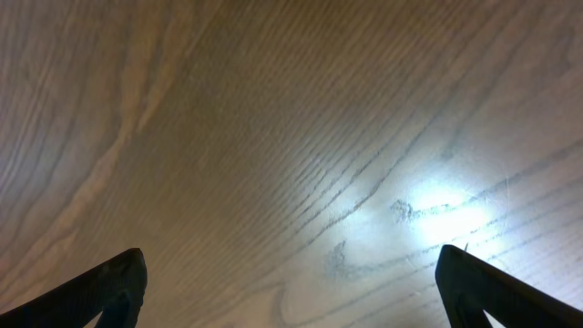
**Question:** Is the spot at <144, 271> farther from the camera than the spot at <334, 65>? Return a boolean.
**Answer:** false

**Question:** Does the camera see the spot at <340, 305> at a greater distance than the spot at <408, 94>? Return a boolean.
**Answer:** true

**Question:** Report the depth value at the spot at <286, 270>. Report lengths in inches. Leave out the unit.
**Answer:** 10.3

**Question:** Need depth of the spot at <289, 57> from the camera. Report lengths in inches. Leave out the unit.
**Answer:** 7.5

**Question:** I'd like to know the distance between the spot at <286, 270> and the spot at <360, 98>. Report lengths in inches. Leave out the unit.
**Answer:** 6.3

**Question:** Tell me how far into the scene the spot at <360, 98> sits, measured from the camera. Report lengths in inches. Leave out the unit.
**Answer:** 7.6

